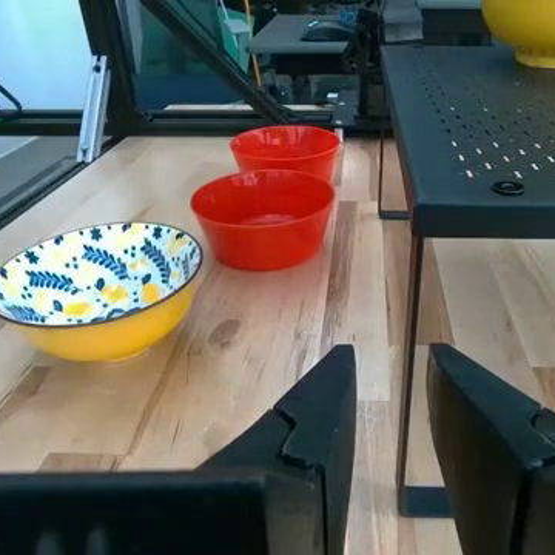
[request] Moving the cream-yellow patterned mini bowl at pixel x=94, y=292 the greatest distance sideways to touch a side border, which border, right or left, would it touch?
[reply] Right.
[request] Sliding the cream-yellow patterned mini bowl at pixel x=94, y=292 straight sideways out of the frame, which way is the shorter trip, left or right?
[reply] Left.
